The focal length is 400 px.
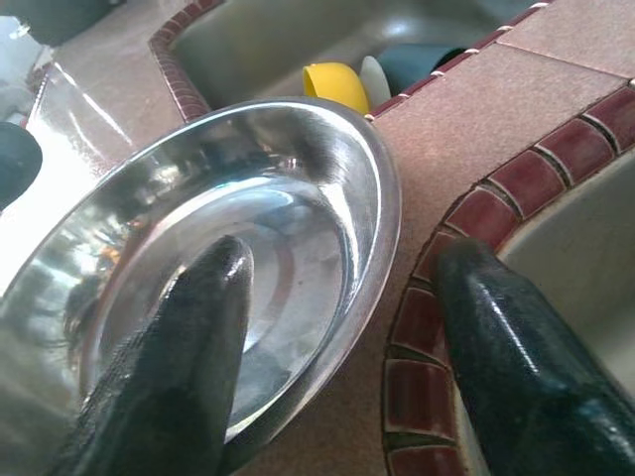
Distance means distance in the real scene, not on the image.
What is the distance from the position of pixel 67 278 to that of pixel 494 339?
0.171m

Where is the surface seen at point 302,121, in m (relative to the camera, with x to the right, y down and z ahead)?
(-0.006, -0.042, 0.151)

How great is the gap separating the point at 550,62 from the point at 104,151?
10.22 inches

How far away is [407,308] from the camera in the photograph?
111 millimetres

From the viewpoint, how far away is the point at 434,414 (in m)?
0.098

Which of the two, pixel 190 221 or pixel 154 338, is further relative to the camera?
pixel 190 221

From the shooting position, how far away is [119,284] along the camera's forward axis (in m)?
0.177

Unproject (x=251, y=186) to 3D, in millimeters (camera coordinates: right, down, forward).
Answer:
(-29, -21, 175)

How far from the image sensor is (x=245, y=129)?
0.548 feet

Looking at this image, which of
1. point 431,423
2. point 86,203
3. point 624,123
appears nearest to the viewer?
point 431,423

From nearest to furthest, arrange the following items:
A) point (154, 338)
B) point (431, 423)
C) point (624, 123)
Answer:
point (154, 338) < point (431, 423) < point (624, 123)

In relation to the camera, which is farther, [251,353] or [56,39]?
[56,39]

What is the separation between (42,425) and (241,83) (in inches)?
18.23

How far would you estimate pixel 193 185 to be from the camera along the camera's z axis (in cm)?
18.2

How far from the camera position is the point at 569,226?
5.18 inches

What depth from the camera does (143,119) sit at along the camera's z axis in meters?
0.278

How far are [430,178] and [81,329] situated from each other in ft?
0.497

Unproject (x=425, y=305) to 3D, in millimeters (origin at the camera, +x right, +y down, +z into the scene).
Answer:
(30, 20, 112)

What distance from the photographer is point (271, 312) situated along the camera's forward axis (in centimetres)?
13.7

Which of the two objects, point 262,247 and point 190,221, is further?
point 190,221

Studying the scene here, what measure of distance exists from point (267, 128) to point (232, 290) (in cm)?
9.8

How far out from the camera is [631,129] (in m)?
0.124

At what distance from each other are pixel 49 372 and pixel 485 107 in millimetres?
193
